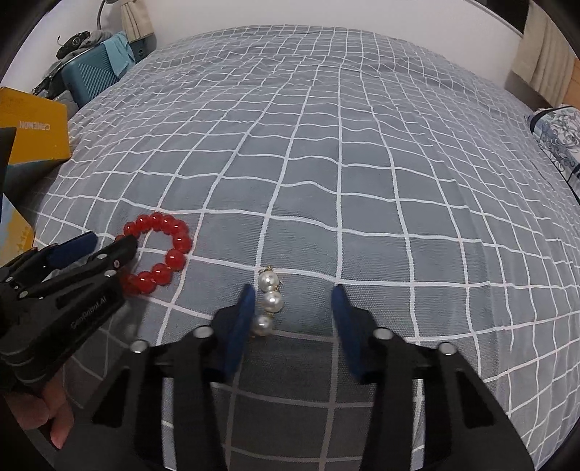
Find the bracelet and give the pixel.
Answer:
[173,254]

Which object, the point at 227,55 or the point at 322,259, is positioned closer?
the point at 322,259

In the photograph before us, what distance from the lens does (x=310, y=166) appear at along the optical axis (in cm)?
18.4

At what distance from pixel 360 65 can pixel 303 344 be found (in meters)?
0.62

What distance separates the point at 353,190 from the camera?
16.9 centimetres

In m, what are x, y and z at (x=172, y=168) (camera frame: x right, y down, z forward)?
(-0.118, -0.064, 0.181)

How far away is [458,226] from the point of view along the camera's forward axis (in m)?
0.15

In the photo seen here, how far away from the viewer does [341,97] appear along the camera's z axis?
0.30 metres

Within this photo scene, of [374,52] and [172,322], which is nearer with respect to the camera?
[172,322]

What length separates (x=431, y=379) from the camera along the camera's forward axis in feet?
0.18

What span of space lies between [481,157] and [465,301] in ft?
0.86

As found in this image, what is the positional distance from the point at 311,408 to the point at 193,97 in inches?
17.62

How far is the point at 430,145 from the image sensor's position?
9.09 inches

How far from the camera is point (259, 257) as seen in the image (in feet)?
0.43

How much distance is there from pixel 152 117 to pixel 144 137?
3.42 inches

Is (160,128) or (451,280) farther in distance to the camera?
(160,128)

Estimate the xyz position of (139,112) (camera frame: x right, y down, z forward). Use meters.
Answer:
(-0.302, -0.236, 0.298)

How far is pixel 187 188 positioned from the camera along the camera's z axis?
0.541ft
